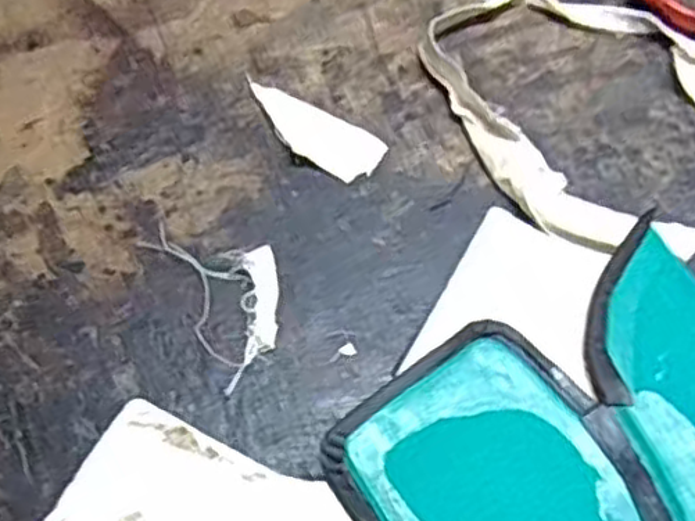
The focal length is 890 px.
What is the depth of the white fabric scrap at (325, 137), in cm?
38.8
